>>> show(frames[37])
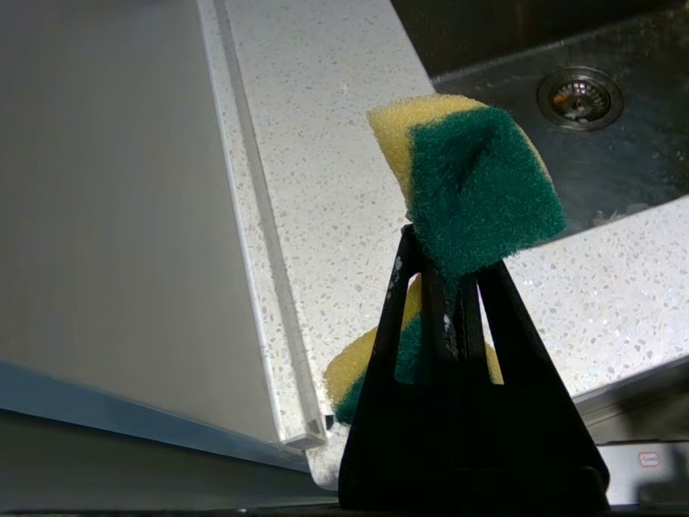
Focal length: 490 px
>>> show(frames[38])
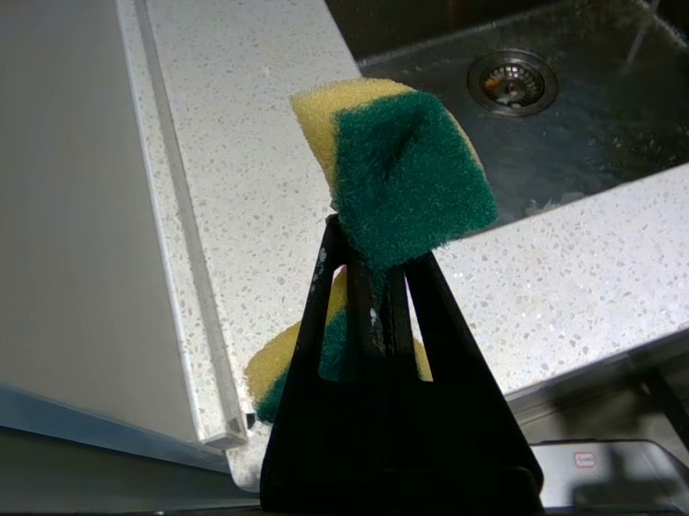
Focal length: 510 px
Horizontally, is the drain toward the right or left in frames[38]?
right
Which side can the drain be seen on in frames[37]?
right
